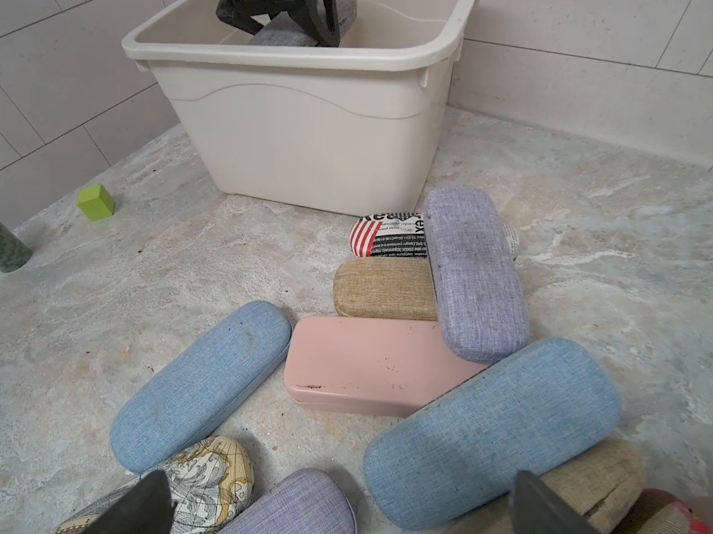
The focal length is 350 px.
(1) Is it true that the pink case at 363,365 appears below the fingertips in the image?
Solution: no
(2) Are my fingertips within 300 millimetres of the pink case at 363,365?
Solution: yes
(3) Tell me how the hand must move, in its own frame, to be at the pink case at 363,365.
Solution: right 20 millimetres, then down 90 millimetres, then forward 162 millimetres
